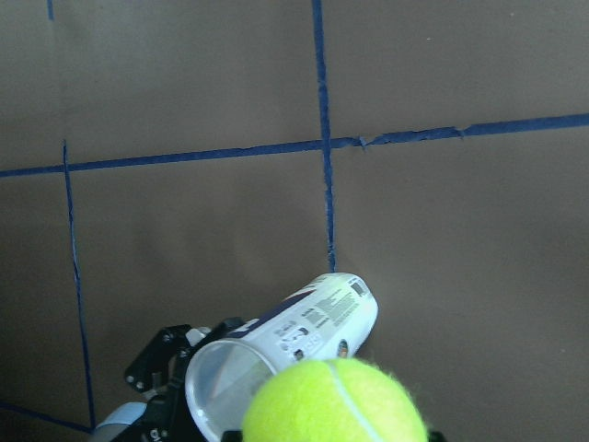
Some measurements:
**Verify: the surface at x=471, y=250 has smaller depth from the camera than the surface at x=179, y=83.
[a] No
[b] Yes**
[b] Yes

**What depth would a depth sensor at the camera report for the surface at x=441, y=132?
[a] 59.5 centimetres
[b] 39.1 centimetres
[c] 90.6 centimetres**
[b] 39.1 centimetres

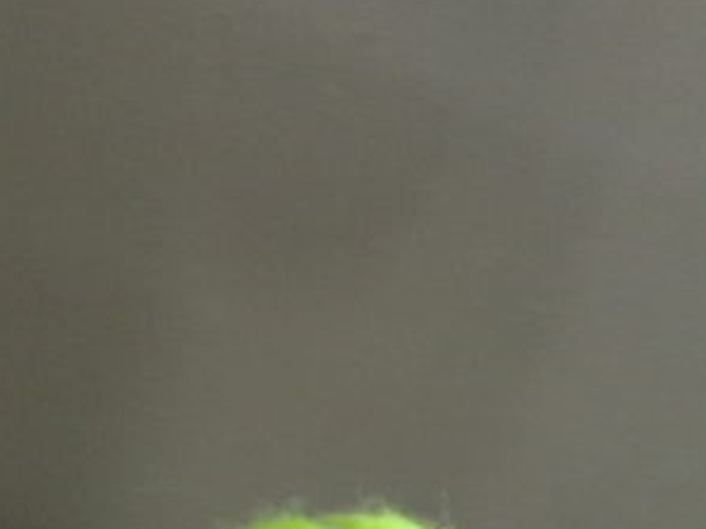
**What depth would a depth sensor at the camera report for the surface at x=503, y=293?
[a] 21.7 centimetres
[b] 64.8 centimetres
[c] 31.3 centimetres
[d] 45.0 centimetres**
[c] 31.3 centimetres

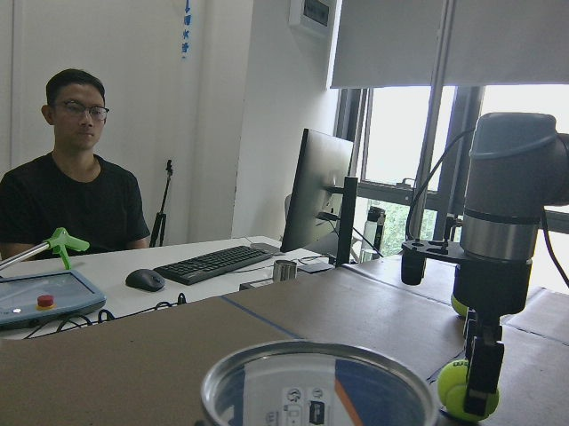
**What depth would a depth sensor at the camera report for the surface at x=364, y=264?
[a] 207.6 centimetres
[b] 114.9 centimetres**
[b] 114.9 centimetres

